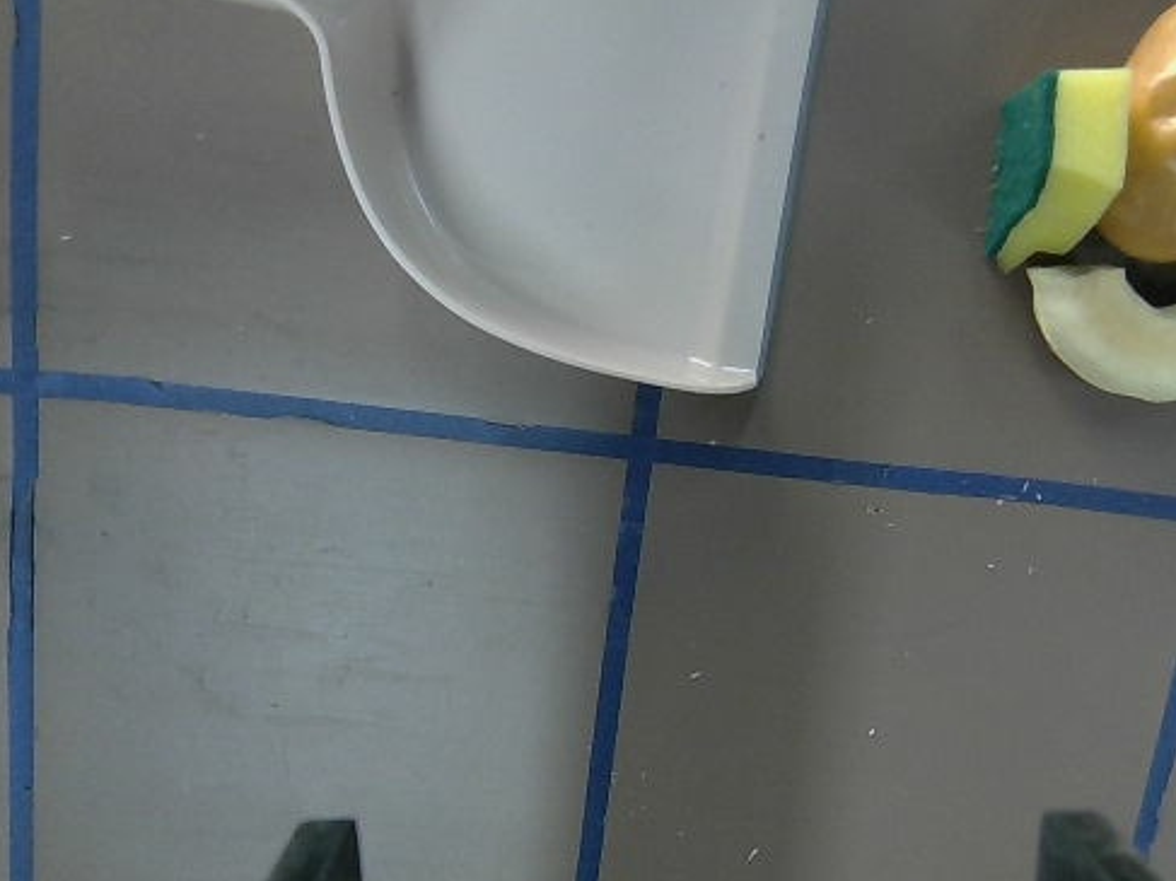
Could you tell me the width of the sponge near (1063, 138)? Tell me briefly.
Side to side, the width of the sponge near (1063, 138) is about 1.8 inches.

